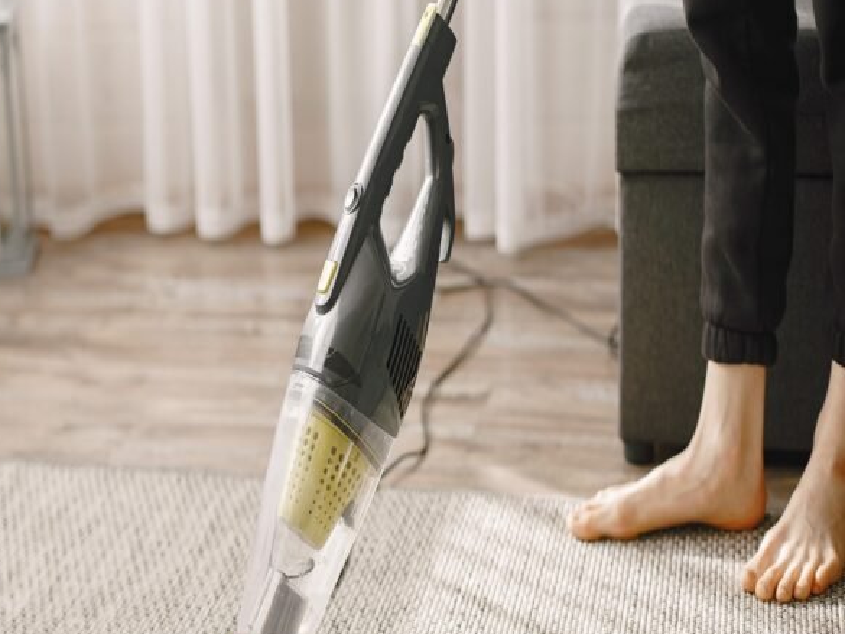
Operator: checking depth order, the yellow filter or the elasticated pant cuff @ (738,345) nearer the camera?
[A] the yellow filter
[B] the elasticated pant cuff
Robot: [A]
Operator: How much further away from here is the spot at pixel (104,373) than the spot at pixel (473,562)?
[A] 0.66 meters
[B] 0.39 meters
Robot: [A]
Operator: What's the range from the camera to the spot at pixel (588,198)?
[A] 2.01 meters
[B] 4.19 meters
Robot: [B]
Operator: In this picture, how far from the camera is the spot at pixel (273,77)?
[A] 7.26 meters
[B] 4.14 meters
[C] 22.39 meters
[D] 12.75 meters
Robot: [B]
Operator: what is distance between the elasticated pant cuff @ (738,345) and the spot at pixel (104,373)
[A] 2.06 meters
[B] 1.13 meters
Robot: [B]
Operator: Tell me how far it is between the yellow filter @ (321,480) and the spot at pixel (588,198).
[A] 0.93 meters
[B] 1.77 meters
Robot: [B]
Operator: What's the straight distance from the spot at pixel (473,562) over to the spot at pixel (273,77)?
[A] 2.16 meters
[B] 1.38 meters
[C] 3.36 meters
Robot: [B]
